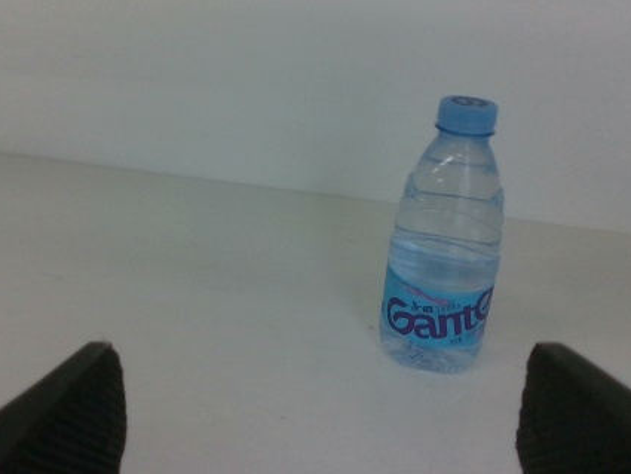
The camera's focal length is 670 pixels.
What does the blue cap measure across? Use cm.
3.0 cm

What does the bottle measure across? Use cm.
6.1 cm

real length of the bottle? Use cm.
16.6 cm

